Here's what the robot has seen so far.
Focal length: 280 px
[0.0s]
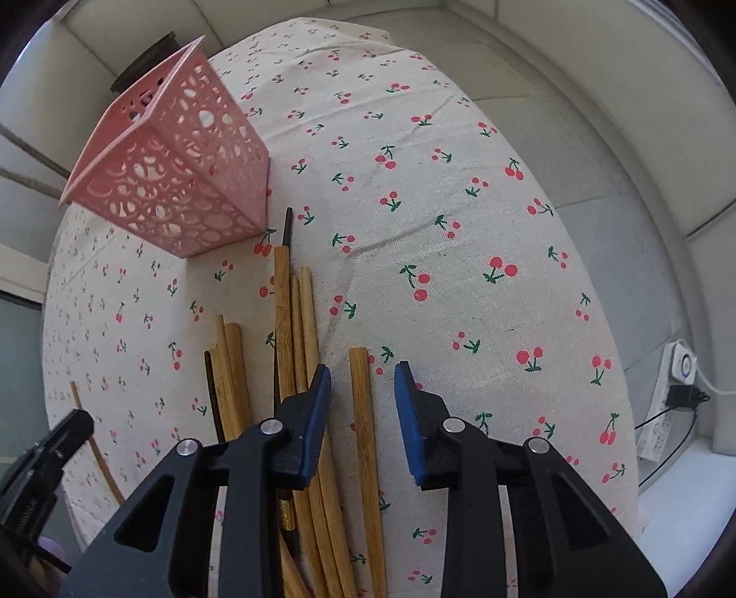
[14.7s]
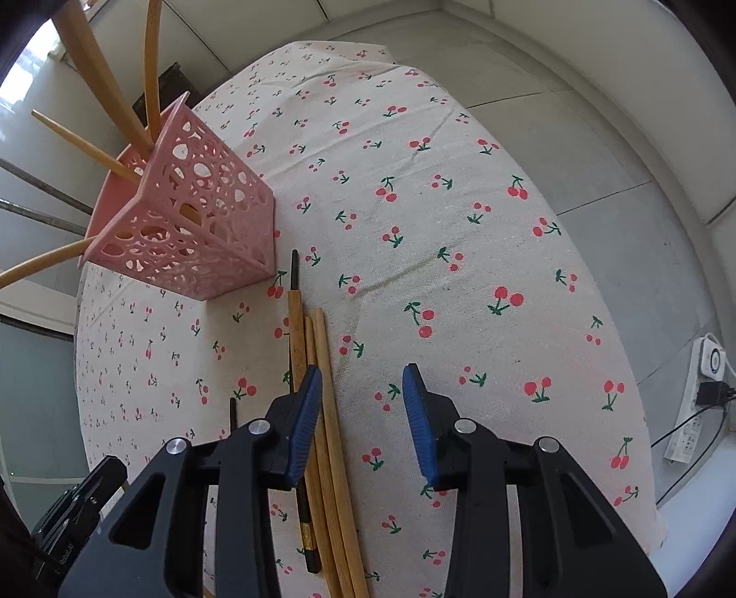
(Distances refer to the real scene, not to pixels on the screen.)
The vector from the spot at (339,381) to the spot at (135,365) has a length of two hundred sixteen millimetres.
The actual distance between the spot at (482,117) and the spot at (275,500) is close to six hundred thirty-five millimetres.
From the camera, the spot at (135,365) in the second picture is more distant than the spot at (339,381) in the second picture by sixty-four millimetres.
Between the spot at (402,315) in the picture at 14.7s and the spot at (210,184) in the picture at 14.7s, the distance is one hundred fourteen millimetres.
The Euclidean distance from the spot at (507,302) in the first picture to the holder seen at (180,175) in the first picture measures one hundred fifty-three millimetres.
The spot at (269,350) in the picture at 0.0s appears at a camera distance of one hundred thirty-seven millimetres.
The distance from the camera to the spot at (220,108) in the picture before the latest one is one hundred three millimetres.
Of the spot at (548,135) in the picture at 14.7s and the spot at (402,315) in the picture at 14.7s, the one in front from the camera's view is the spot at (402,315) in the picture at 14.7s.
